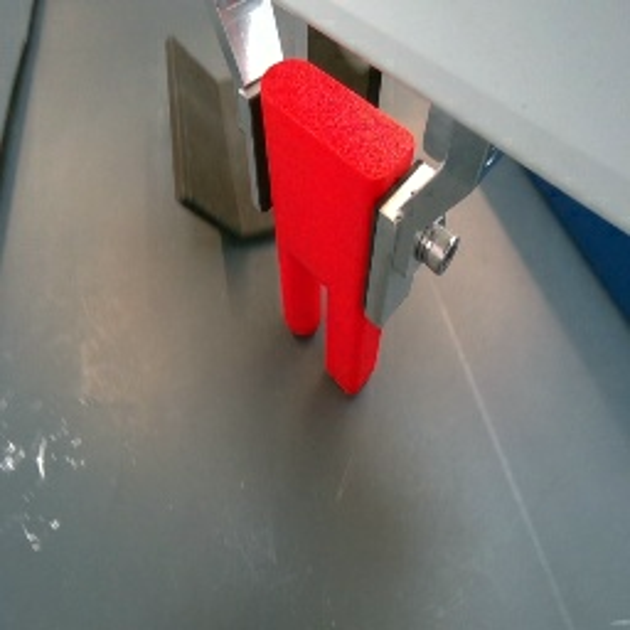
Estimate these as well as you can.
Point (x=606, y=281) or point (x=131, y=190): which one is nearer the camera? point (x=606, y=281)
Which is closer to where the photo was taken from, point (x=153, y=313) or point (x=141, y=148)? point (x=153, y=313)
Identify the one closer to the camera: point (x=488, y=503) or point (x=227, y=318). point (x=488, y=503)
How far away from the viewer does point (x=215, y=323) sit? 20.6 cm
